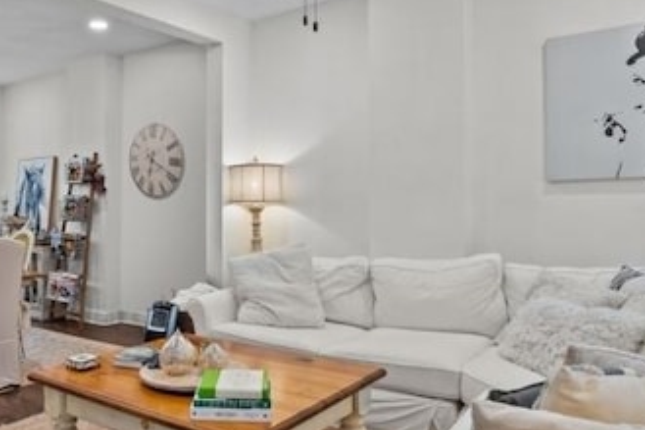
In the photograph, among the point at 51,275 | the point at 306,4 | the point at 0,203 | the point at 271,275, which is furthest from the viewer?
the point at 0,203

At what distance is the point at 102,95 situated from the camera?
18.6ft

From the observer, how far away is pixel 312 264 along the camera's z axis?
3.80 m

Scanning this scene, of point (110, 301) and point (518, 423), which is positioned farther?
point (110, 301)

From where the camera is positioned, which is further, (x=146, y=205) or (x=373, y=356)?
(x=146, y=205)

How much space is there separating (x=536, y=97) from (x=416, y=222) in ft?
3.44

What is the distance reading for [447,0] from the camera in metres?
3.99

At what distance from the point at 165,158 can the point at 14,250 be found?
7.38 ft

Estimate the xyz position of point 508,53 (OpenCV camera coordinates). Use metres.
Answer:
(1.13, -1.02, 3.99)

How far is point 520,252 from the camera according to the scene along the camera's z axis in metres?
3.98

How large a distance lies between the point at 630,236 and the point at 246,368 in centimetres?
242

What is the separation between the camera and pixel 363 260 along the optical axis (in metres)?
3.84

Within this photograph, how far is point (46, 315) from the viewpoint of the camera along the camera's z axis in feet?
18.4

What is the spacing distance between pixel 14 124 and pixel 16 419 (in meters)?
4.84

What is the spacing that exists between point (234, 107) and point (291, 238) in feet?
3.91

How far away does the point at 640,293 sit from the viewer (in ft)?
9.42

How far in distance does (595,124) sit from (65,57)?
476 cm

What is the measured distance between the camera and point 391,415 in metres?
2.99

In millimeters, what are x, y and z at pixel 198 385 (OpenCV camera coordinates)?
(-447, 611, 2012)

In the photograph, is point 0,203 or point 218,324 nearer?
point 218,324

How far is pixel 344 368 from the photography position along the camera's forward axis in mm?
2603

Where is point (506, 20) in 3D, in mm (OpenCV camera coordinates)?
(1118, -1231, 3985)

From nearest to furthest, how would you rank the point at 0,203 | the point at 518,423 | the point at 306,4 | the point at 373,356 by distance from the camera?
1. the point at 518,423
2. the point at 373,356
3. the point at 306,4
4. the point at 0,203
